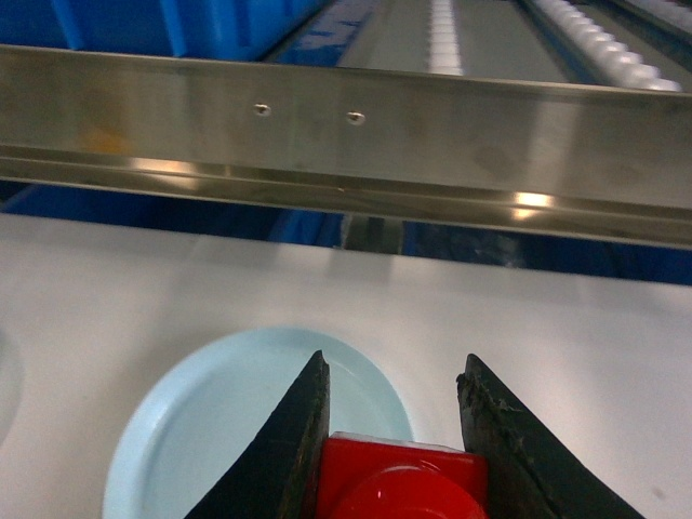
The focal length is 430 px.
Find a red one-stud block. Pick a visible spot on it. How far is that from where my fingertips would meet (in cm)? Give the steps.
Where the fingertips would meet: pixel (392, 364), depth ≈ 10.1 cm
Red one-stud block: pixel (373, 478), depth ≈ 7.1 cm
Forward = object depth - fingertip depth = 7.1 - 10.1 = -3.0 cm
Right of the fingertips ≈ -0.6 cm
Down from the fingertips ≈ 1.2 cm
Total distance = √(forward² + right² + down²) = √((-3.0)² + (-0.6)² + 1.2²) = 3.3 cm
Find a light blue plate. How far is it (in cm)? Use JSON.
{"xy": [202, 413], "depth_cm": 29.1}
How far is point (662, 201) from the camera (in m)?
0.27
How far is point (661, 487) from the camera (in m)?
0.27
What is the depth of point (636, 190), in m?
0.26
